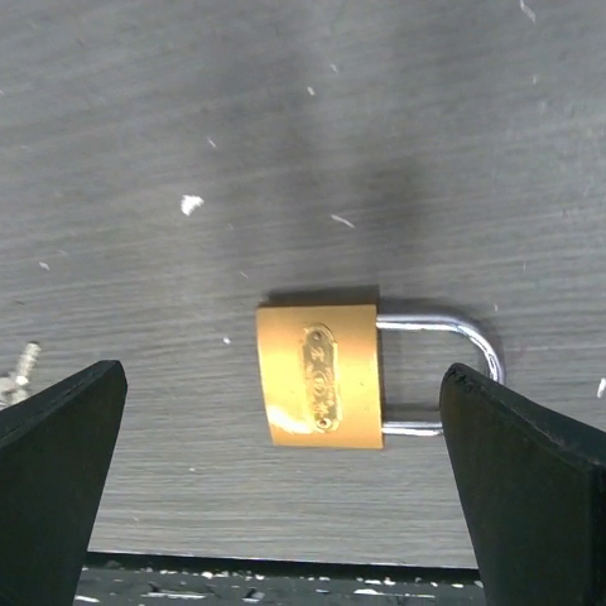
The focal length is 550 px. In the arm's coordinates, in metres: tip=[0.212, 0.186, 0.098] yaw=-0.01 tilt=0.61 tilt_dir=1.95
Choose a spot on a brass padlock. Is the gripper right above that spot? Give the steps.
Brass padlock: pixel (320, 362)
Spot straight below the gripper: (334, 289)
Error right in the image ≈ -0.002 m
Error up in the image ≈ -0.026 m
Image right, in the arm's axes = (cos(yaw), sin(yaw)) = (cos(-0.01), sin(-0.01)) = (1.000, -0.010)
Image up, in the arm's axes = (-sin(yaw), cos(yaw)) = (0.010, 1.000)
Move = error right × image right + error up × image up = -0.002 × (1.000, -0.010) + (-0.026) × (0.010, 1.000) = (-0.002, -0.026) m
Target = tip + move = (0.212, 0.186) + (-0.002, -0.026) = (0.210, 0.160) m
Length of the move = √((-0.002)² + (-0.026)²) = 0.026 m
Lined up (within 0.02 m)? 0.026 ≥ 0.02, so no
